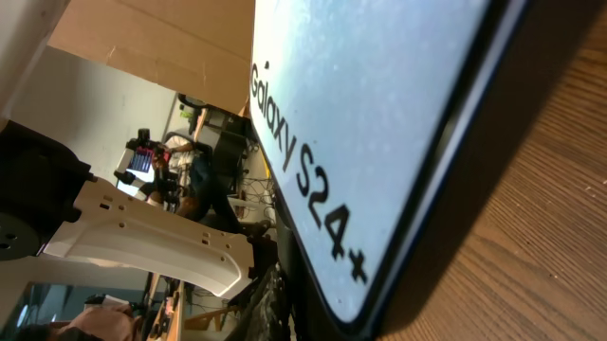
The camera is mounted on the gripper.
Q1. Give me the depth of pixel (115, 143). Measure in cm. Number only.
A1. 355.5

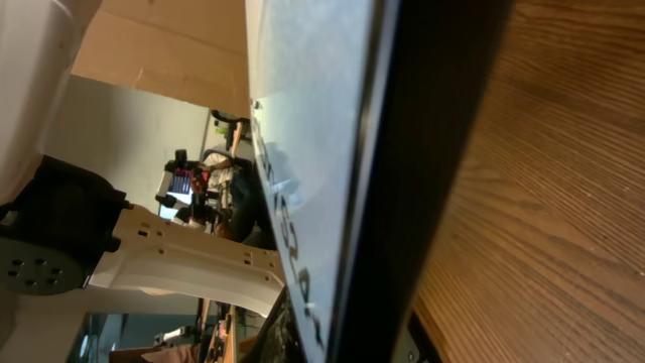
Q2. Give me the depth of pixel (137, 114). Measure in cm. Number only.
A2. 359.1

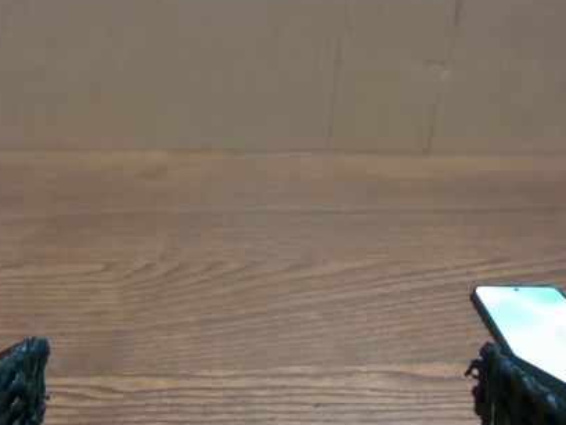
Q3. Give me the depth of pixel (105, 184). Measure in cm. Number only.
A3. 50.6

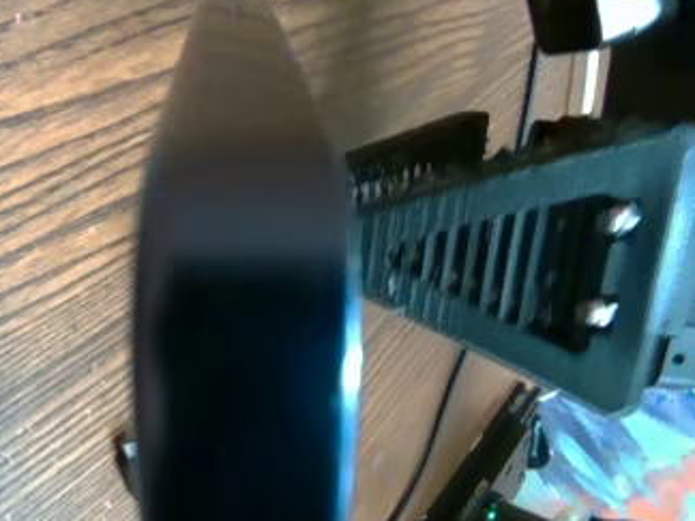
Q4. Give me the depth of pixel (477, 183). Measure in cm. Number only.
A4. 16.1

